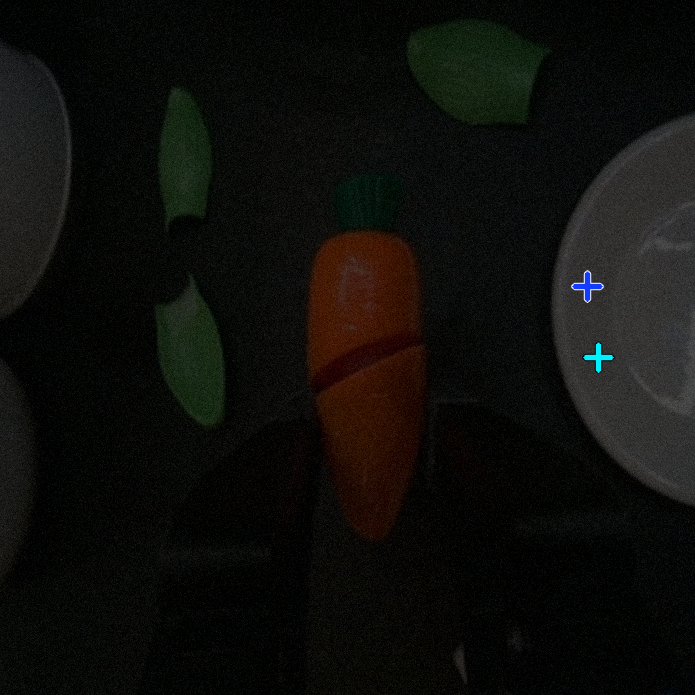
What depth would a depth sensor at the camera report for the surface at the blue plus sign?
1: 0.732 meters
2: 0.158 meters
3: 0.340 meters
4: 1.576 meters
2

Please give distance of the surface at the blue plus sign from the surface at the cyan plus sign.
0.020 meters

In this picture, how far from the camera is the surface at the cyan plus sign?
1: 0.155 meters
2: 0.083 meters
1

